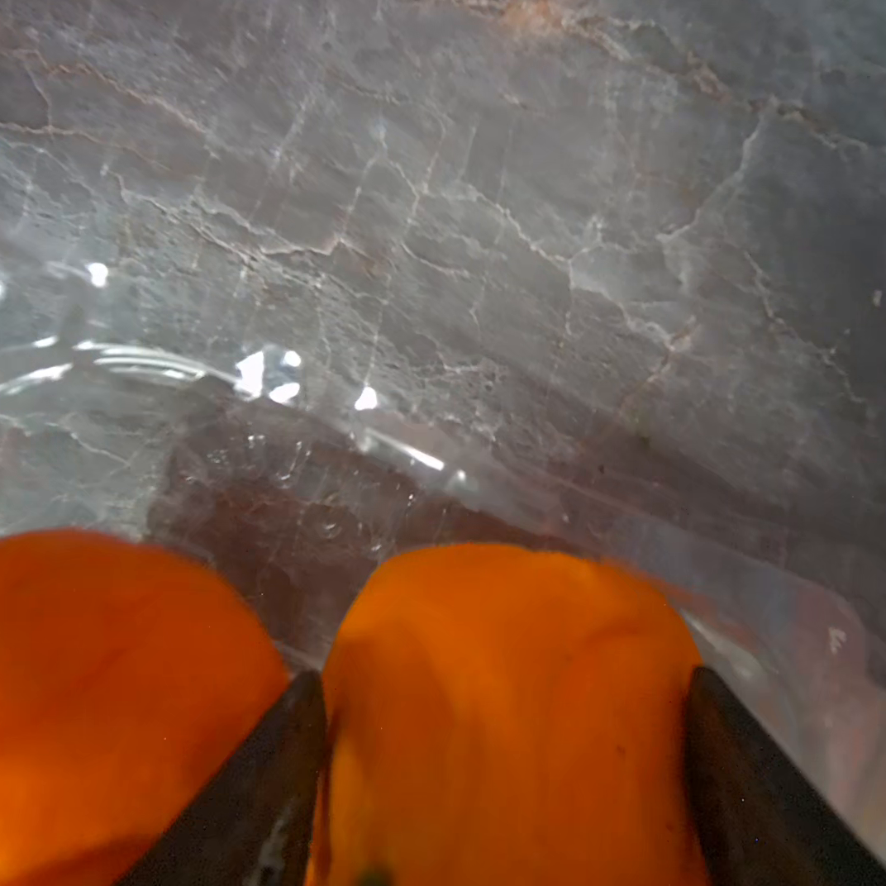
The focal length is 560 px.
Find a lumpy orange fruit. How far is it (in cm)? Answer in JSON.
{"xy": [531, 669], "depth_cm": 8.1}
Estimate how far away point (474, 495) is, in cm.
13.9
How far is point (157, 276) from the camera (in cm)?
14.1
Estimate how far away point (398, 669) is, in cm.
8.3
